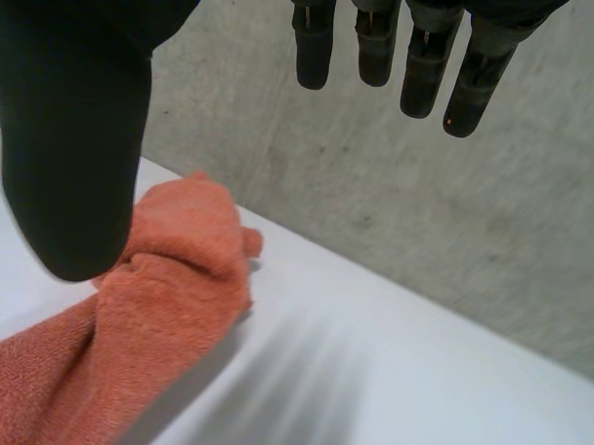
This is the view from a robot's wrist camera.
Question: Are the camera and the spot at pixel (x=540, y=303) more than 130 centimetres apart? Write 1 for yes and 0 for no.
Answer: 0

Question: Work out how far the spot at pixel (x=239, y=170) is from the camera's viewpoint. Measure in centimeters. Use a full sentence.
Answer: By my estimate, the spot at pixel (x=239, y=170) is 69.9 centimetres from the camera.

Question: Depth-wise, which is further back, the spot at pixel (x=320, y=228) or the spot at pixel (x=317, y=302)? Use a full sentence.
Answer: Ranking the spot at pixel (x=320, y=228) and the spot at pixel (x=317, y=302) by depth, the farther comes out as the spot at pixel (x=320, y=228).

Question: Guess how far the spot at pixel (x=237, y=102) is from the lens. Measure in centimeters. Use a full sentence.
Answer: The distance from the camera to the spot at pixel (x=237, y=102) is 67.4 centimetres.

Question: Depth of the spot at pixel (x=259, y=174) from the viewer (centimeters)? Use a full sentence.
Answer: The spot at pixel (x=259, y=174) appears at a camera distance of 68.7 centimetres.

Question: Say how far the spot at pixel (x=540, y=303) is from the spot at pixel (x=259, y=174). Measure in centimeters. Use a full sentence.
Answer: Measured in 3D, the distance from the spot at pixel (x=540, y=303) to the spot at pixel (x=259, y=174) is 49.5 centimetres.

Question: What distance is the spot at pixel (x=559, y=100) from the camera at (centimeters)? Use a full sentence.
Answer: The camera sees the spot at pixel (x=559, y=100) at a depth of 51.7 centimetres.

